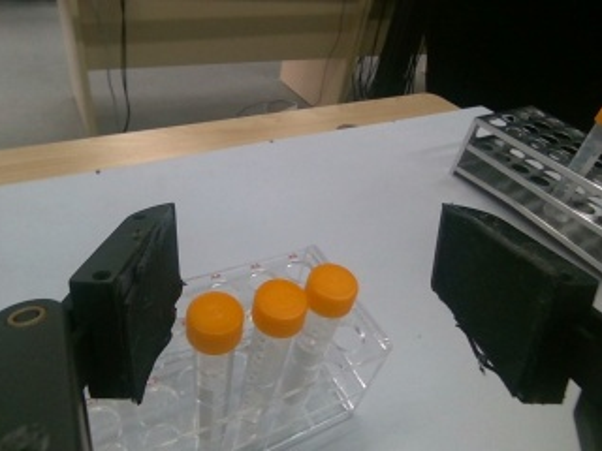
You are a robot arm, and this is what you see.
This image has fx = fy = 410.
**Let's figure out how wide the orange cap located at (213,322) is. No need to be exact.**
Measured across, the orange cap located at (213,322) comes to 2 cm.

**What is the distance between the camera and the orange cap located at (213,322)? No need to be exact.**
Seen from the camera, the orange cap located at (213,322) lies at a depth of 14 cm.

